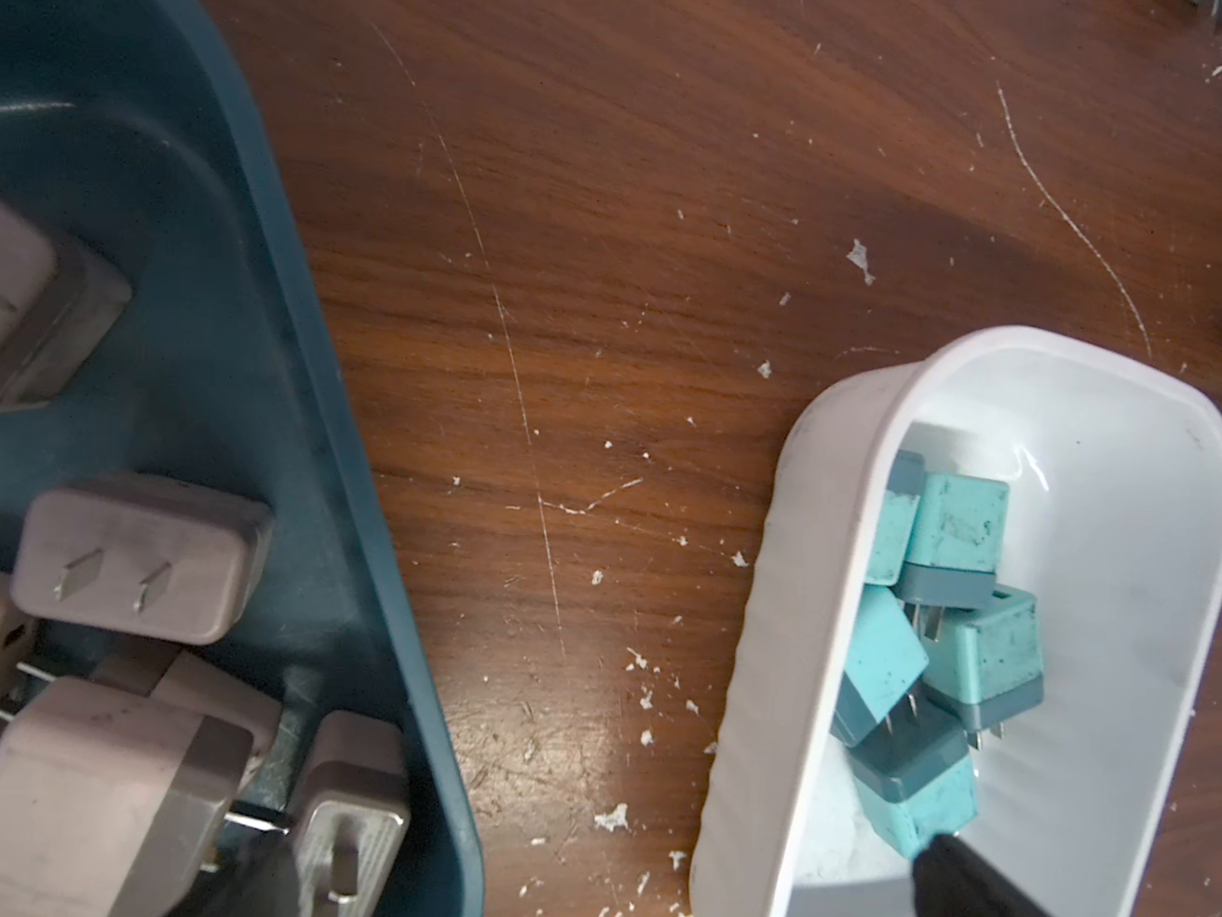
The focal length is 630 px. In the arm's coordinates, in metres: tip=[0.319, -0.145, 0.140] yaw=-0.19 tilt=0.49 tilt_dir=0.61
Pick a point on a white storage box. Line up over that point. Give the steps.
White storage box: at (1027, 408)
Spot straight below the gripper: (469, 579)
Offset right in the picture ≈ 0.214 m
Offset up in the picture ≈ 0.049 m
Picture right, in the arm's axes = (cos(yaw), sin(yaw)) = (cos(-0.19), sin(-0.19)) = (0.982, -0.189)
Picture up, in the arm's axes = (-sin(yaw), cos(yaw)) = (0.189, 0.982)
Move = offset right · picture right + offset up · picture up = 0.214 · (0.982, -0.189) + 0.049 · (0.189, 0.982) = (0.219, 0.008) m
Goal = tip + move = (0.319, -0.145) + (0.219, 0.008) = (0.538, -0.137) m
Length of the move = √(0.219² + 0.008²) = 0.219 m
Lined up before the move (within 0.02 m)? 0.219 ≥ 0.02, so no
